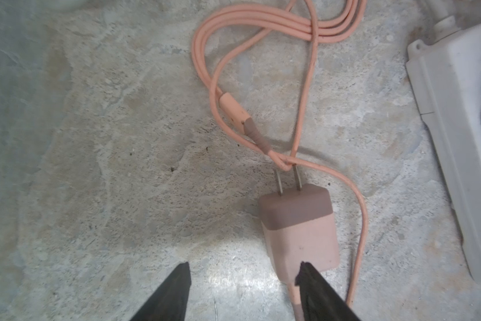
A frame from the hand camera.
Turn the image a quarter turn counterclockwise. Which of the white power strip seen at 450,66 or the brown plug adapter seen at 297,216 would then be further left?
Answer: the white power strip
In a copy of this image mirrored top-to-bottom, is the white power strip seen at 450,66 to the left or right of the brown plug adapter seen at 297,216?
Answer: right
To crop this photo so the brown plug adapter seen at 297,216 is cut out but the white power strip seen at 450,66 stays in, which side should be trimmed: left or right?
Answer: left
